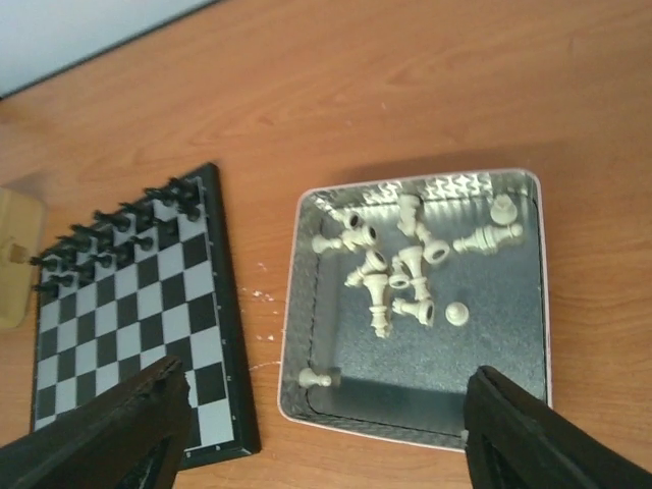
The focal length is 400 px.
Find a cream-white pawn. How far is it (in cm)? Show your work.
Pixel: (374, 260)
Edge pixels: (346, 279), (382, 256)
Size in pixels = √((382 − 346)² + (279 − 256)²) = 43 px
Actual size ≈ 3.5 cm
Distance from the camera = focal length × actual size / size in pixels = 400 × 3.5 / 43 = 32.6 cm
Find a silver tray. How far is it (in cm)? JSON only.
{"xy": [397, 389], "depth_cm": 29.0}
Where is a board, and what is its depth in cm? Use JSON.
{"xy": [164, 300], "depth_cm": 39.3}
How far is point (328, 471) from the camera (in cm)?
29.8
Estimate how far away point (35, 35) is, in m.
0.608
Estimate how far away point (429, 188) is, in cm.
29.5
